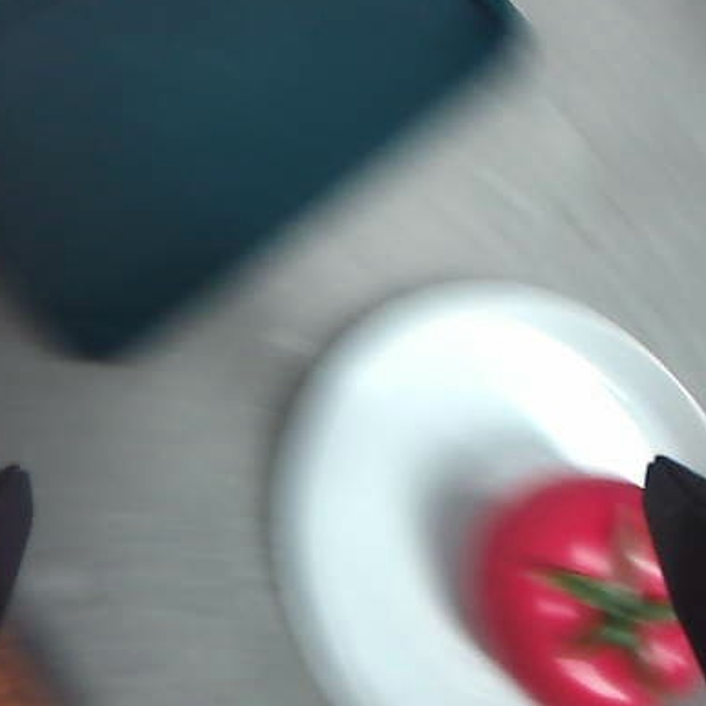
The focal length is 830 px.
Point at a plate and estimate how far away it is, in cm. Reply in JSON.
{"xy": [467, 392], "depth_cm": 34.5}
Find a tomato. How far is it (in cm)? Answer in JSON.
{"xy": [577, 617], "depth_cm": 26.4}
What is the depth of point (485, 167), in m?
0.39
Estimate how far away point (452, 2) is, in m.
0.41
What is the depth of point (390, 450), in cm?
33.0
